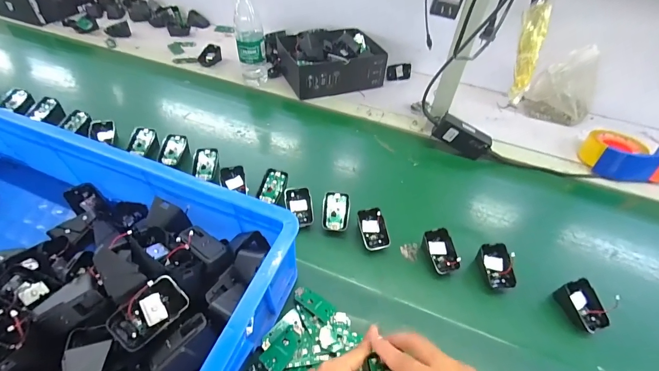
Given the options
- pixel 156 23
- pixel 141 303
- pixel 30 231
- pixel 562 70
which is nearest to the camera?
pixel 141 303

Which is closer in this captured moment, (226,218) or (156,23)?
(226,218)

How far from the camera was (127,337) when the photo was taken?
0.330 m

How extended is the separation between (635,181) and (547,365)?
493mm

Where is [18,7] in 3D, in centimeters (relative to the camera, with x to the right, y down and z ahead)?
(-98.0, -56.0, 102.4)

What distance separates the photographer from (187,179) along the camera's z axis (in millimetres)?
433

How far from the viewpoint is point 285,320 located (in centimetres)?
44.2

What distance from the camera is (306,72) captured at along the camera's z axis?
77.0 centimetres

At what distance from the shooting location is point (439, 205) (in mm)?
737

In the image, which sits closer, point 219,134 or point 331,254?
point 331,254

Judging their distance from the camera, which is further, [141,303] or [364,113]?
[364,113]

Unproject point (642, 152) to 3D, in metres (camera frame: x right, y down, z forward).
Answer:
(0.629, -0.066, 0.653)

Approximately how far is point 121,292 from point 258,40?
629mm

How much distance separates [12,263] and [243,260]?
13.44 inches

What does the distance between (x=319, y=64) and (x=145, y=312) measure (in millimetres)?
624

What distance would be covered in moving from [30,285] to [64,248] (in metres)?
0.057

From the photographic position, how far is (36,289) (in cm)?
43.7

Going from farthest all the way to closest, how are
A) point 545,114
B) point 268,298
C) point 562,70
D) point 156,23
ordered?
point 156,23
point 545,114
point 562,70
point 268,298

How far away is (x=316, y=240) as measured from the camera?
0.572 meters

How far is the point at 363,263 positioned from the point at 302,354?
0.189 meters

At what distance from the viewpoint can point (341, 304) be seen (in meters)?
0.481

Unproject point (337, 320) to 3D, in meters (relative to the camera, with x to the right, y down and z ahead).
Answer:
(0.011, 0.187, 0.449)

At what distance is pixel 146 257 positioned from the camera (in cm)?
37.5
